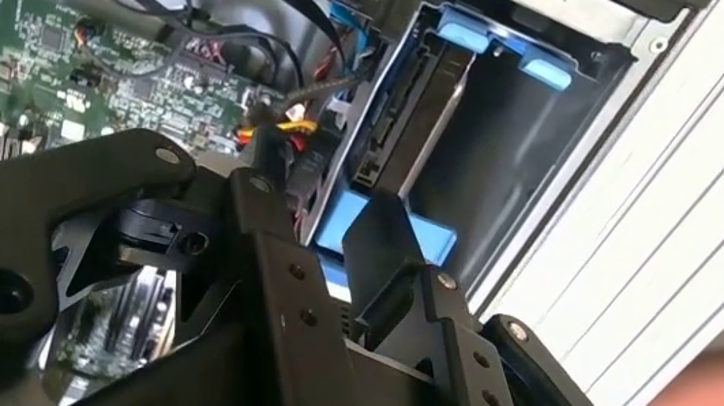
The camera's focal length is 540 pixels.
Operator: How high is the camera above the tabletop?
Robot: 331 millimeters.
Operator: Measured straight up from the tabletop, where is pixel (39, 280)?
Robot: 273 millimeters.
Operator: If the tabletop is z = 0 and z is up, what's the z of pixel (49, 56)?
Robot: 0 millimeters.
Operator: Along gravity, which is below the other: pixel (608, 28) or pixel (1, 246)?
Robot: Pixel (608, 28).
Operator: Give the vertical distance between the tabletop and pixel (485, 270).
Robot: 156 millimeters.
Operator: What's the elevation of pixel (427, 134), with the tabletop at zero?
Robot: 142 millimeters.
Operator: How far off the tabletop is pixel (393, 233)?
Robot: 208 millimeters.
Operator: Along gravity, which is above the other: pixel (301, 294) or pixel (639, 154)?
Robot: Pixel (301, 294).
